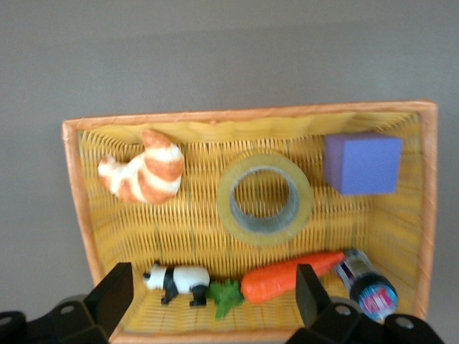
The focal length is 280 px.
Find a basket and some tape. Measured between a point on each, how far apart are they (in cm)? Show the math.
Basket: pixel (391, 226), depth ≈ 35.0 cm
Tape: pixel (273, 229), depth ≈ 33.6 cm
Offset across the image ≈ 15.2 cm
Depth offset = 35.0 - 33.6 = 1.4 cm
Distance = sqrt(offset across the image^2 + depth offset^2) = sqrt(15.2^2 + 1.4^2) = 15.3 cm
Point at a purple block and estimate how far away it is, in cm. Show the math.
Position in the image: (362, 160)
Edge pixels: (324, 163), (399, 163)
Size in the image = 399 - 324 = 75 px
Physical size ≈ 8.1 cm
Distance from the camera = focal length * physical size / size in the image = 280 * 8.1 / 75 = 30.2 cm
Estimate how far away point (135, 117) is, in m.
0.292
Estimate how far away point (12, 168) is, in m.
0.366
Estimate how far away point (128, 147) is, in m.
0.356
